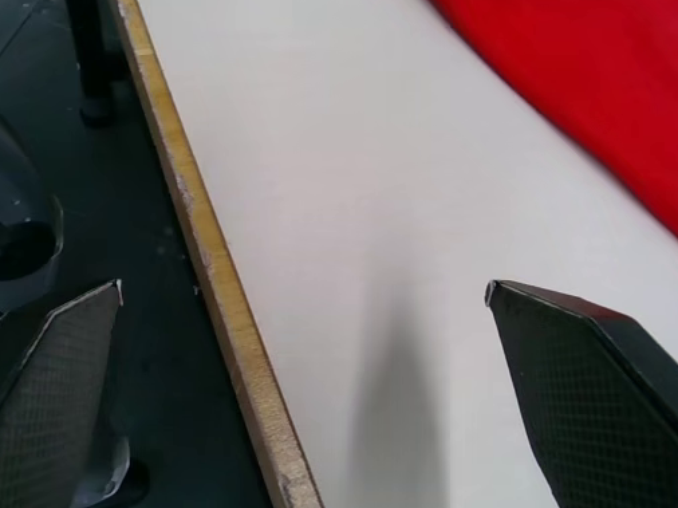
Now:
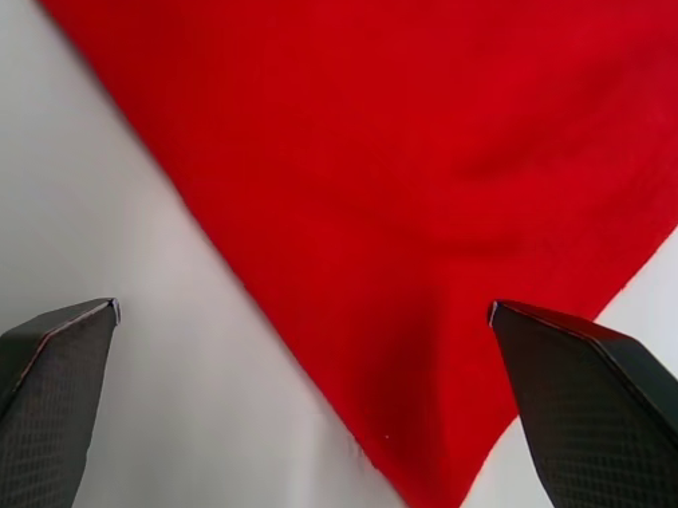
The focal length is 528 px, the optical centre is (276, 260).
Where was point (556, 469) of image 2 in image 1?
on the gripper
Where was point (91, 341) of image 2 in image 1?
on the gripper
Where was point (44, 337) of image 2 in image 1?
on the gripper
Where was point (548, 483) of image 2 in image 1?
on the gripper
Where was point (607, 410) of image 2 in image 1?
on the gripper
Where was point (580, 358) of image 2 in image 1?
on the gripper
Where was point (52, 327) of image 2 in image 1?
on the gripper
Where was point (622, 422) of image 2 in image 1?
on the gripper
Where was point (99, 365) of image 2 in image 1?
on the gripper
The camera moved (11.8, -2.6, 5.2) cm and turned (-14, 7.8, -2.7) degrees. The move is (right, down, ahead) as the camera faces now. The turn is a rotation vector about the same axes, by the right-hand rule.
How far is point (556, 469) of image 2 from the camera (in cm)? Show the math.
Match in image 1: it moves with the camera, so can't triangulate
Estimated depth ≈ 7.8 cm
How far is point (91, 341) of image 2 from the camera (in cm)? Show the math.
Match in image 1: it moves with the camera, so can't triangulate
Estimated depth ≈ 8.3 cm
